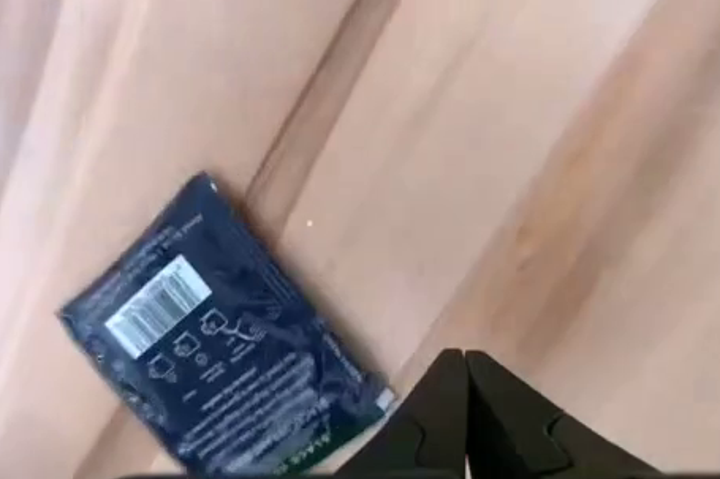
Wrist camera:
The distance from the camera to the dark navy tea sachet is 12.9 centimeters.
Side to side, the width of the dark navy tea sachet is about 7.3 centimeters.
